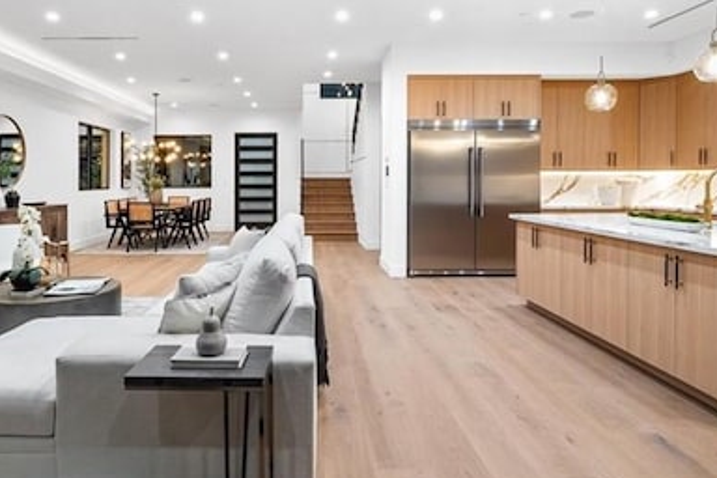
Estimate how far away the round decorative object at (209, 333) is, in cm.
185.4
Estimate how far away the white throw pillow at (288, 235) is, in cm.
370.0
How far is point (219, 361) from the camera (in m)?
1.82
